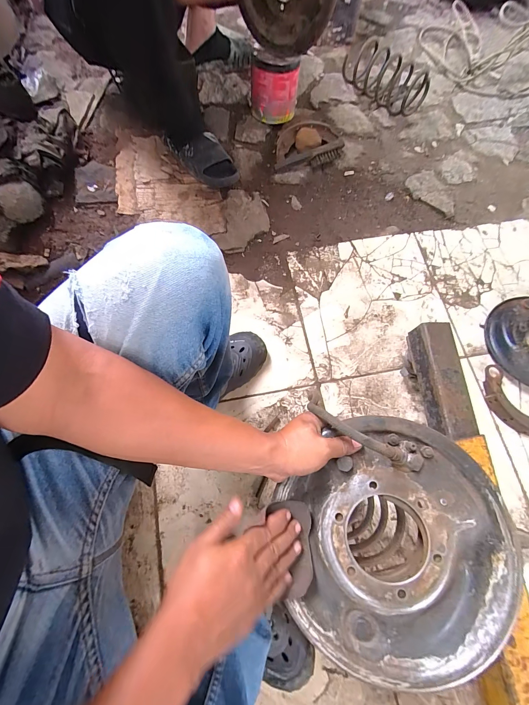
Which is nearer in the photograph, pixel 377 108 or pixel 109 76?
pixel 109 76

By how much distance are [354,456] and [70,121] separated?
1.104 metres

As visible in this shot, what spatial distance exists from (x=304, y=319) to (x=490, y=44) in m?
1.304

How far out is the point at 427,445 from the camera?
35.0 cm

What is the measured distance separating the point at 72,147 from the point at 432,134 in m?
1.114

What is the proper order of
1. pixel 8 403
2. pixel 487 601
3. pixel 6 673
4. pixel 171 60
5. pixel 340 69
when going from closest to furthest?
pixel 8 403 < pixel 6 673 < pixel 487 601 < pixel 171 60 < pixel 340 69

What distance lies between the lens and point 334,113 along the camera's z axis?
38.20 inches

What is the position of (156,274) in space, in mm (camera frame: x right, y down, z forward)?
(-95, -68, 252)

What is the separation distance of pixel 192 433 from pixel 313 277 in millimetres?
631

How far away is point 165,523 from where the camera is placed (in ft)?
1.964

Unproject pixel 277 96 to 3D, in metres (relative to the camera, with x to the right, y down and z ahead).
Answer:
(0.038, -0.765, 0.856)

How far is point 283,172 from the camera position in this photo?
2.941 feet

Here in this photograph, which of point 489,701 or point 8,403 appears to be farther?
point 489,701

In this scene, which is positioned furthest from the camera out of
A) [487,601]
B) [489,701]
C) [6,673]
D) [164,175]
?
[164,175]

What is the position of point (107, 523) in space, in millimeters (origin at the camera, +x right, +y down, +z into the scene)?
(-176, 192, 321)

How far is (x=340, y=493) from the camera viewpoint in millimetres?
356

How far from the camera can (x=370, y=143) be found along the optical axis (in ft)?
3.104

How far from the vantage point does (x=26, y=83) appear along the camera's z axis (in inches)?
33.32

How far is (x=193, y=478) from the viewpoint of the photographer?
627mm

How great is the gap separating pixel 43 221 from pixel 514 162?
1.436 metres

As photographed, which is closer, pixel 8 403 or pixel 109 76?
pixel 8 403

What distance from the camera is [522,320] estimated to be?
73.3 cm

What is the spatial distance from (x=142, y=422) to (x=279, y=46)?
1.033 metres
